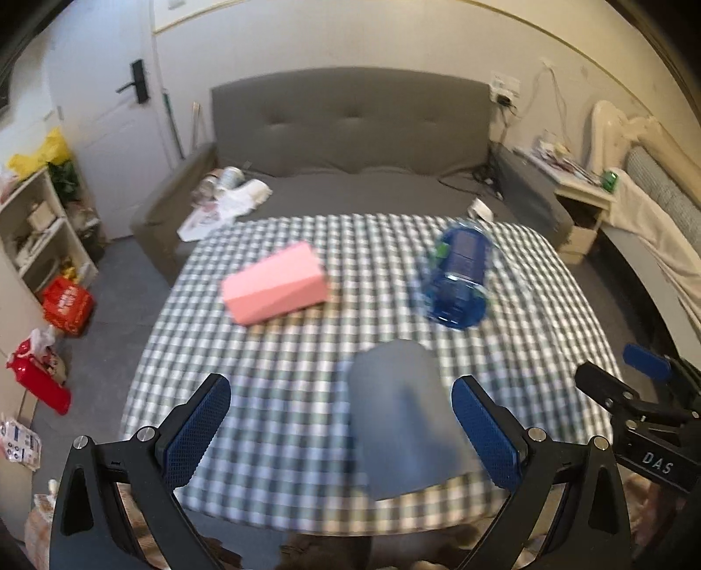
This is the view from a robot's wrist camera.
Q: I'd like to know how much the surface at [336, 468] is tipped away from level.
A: Roughly 0°.
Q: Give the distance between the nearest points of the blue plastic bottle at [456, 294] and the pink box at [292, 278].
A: Roughly 0.091 m.
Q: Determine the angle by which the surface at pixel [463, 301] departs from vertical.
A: Roughly 4°.
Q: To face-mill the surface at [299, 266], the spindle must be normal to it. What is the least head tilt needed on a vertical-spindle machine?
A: Roughly 29°.
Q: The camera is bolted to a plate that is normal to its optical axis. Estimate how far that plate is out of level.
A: Roughly 44°.
